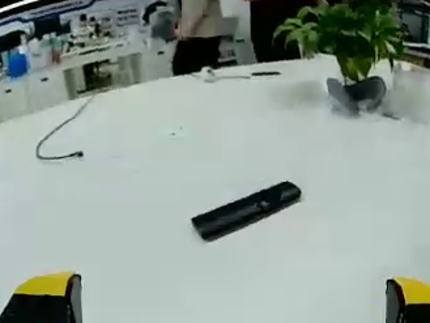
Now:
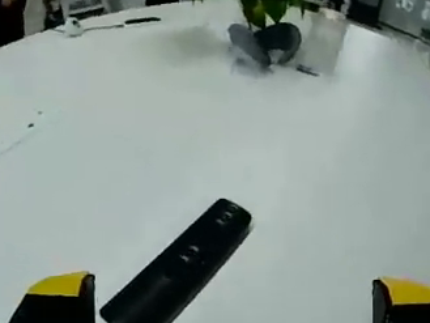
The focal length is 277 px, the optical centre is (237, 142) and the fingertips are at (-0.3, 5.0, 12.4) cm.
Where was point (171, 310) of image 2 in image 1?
[234, 227]
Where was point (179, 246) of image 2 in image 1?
[255, 198]
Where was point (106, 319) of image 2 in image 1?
[194, 223]
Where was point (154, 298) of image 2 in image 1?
[231, 220]
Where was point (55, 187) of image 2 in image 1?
[183, 167]
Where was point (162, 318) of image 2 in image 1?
[227, 229]
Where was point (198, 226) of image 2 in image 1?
[267, 192]
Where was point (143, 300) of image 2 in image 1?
[222, 218]
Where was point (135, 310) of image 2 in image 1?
[213, 221]
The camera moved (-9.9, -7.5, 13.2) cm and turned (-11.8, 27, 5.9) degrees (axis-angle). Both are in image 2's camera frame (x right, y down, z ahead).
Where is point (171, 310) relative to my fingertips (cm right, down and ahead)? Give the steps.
Match in image 1: (234, 227)
Lens distortion: too large to triangulate
Estimated depth: about 16.7 cm
Right of the camera: about -4.7 cm
Down from the camera: about 12.0 cm
Offset = (right, down, depth) - fingertips = (-4.7, 12.0, 16.7) - (-0.3, 5.0, 12.4) = (-4.4, 7.0, 4.3) cm
Between the fingers? no
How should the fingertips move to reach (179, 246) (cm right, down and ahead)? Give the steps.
Match in image 1: (255, 198)
Lens distortion: small
With the camera's turn undone = (255, 198) rotated by (11.8, -27, -5.9) degrees = (122, 146)
Disparity in y = 146 - 246 = -100 px
Pixels from centre = 146 - 142 = 4 px
Depth = (focal length * move down - pixels from centre * move ahead) / disparity = (277 * (-7.5) - 4 * 13.2) / (-100) = (-2077.5 - 52.8) / (-100) = -2130.3 / (-100) = 21.3 cm
Right of the camera: about -4.8 cm
Down from the camera: about 8.6 cm
Offset = (right, down, depth) - fingertips = (-4.8, 8.6, 21.3) - (-0.3, 5.0, 12.4) = (-4.5, 3.6, 8.9) cm
Between the fingers? no
